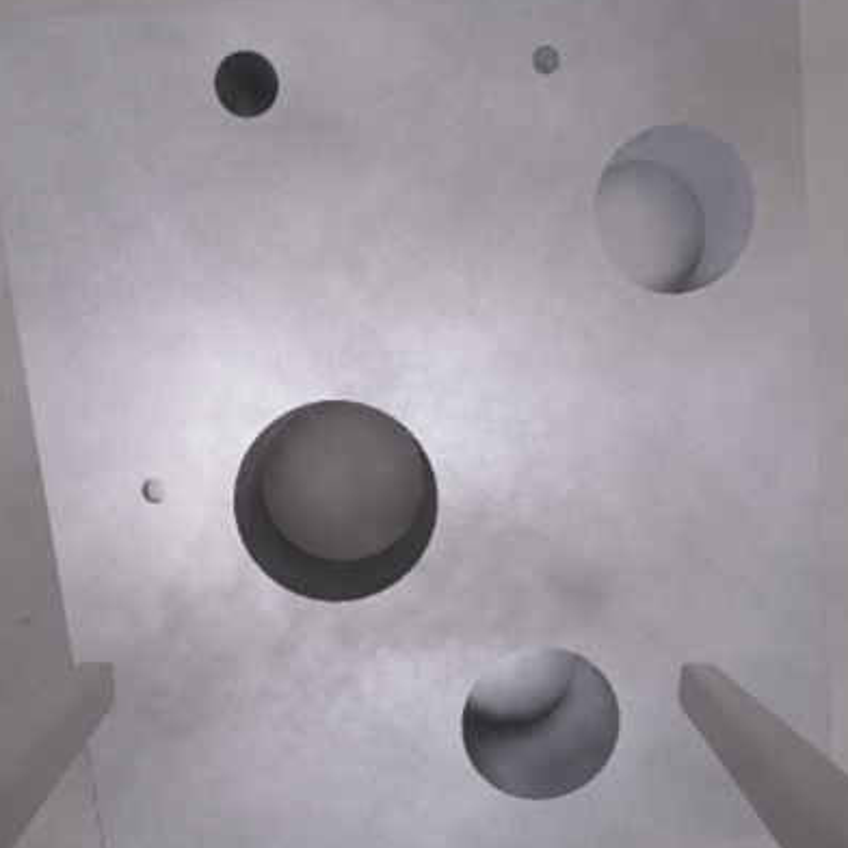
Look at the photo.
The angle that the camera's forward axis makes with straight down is 5°.
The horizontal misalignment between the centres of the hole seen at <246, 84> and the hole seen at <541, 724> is 15 cm.
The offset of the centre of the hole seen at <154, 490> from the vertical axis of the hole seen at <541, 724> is 10 cm.
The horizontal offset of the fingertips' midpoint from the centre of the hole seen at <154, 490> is 6 cm.
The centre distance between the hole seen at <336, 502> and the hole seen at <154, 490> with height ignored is 4 cm.
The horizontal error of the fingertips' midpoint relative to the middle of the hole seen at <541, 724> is 4 cm.
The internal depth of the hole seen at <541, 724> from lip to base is 3 cm.
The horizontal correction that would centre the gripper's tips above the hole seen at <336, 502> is 3 cm.
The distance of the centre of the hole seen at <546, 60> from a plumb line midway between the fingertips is 12 cm.
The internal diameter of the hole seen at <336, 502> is 4 cm.
